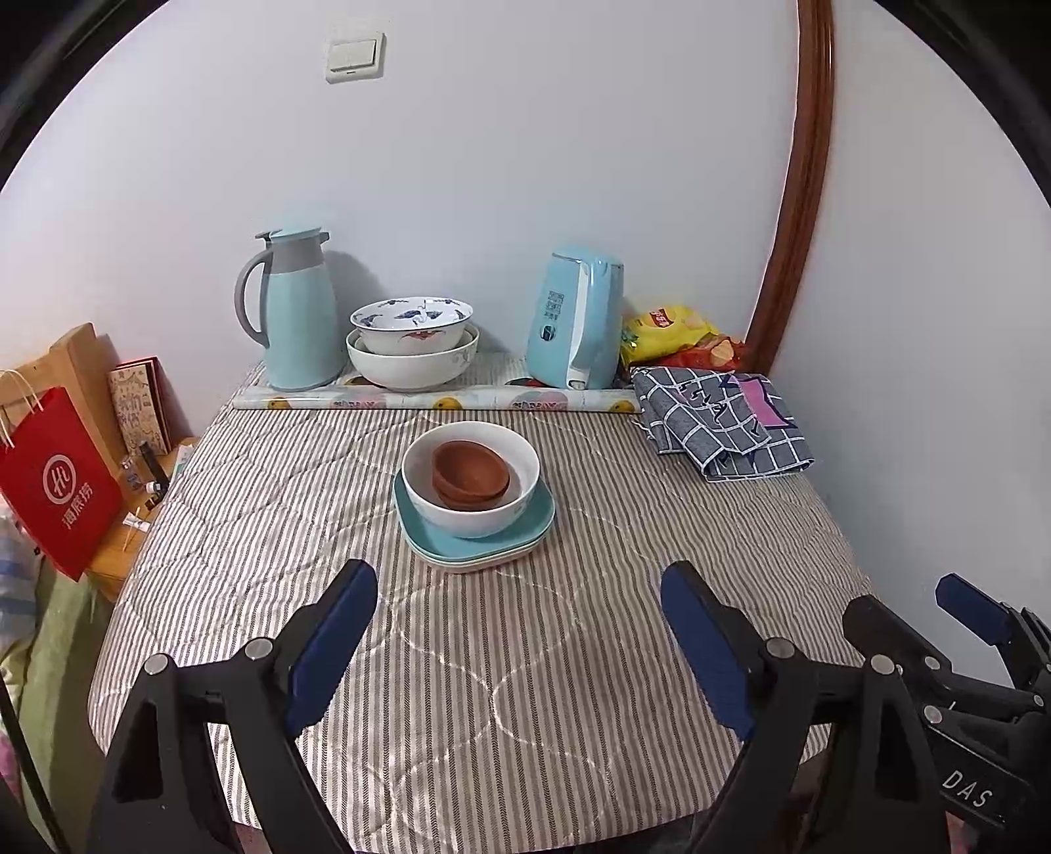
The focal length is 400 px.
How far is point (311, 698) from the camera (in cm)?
6.5
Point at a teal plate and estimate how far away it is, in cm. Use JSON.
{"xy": [538, 514], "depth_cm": 36.6}
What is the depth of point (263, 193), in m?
0.45
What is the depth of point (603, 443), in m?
0.52
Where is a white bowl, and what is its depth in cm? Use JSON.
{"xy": [461, 523], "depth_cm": 31.9}
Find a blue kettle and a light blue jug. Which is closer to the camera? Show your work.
Blue kettle: pixel (571, 342), depth ≈ 54.9 cm
Light blue jug: pixel (297, 330), depth ≈ 49.2 cm
Compare the depths: 49.2 < 54.9
Closer: light blue jug
